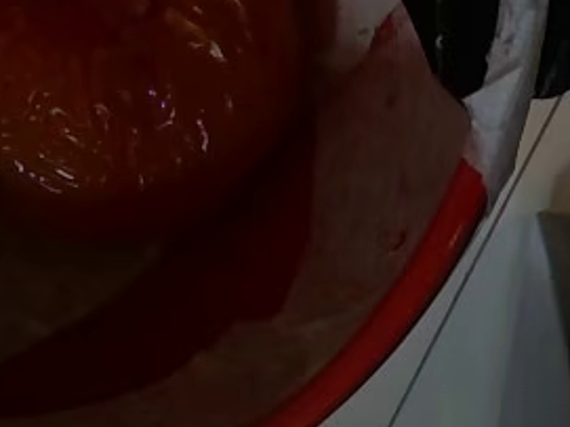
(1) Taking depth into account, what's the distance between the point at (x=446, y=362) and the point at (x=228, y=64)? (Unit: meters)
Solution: 0.626m
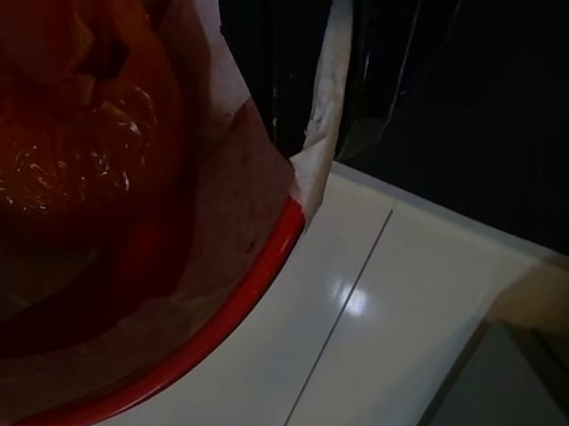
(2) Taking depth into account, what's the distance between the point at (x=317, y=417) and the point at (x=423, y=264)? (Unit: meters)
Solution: 0.315m
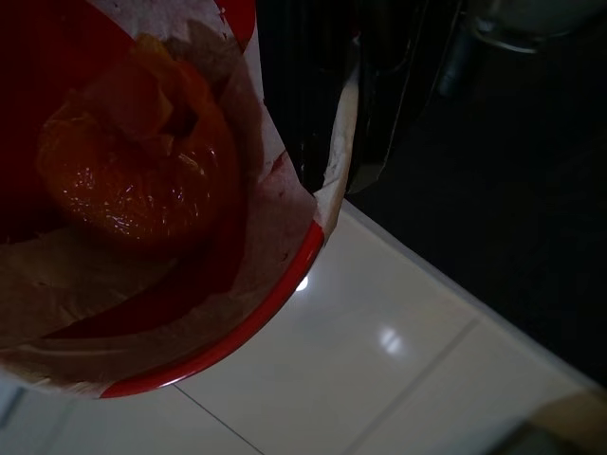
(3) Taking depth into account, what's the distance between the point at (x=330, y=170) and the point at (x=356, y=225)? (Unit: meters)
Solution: 0.632m
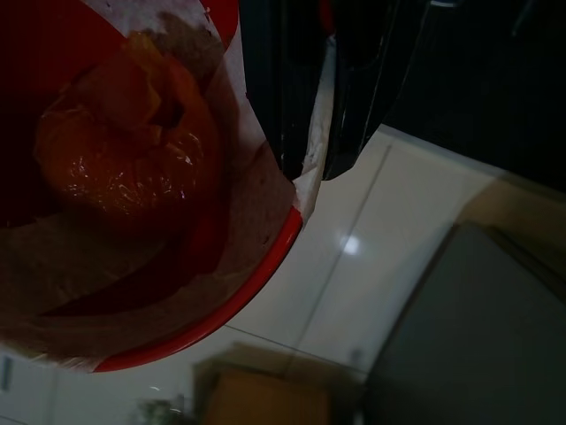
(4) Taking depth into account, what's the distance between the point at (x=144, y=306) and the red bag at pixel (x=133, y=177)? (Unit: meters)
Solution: 0.064m
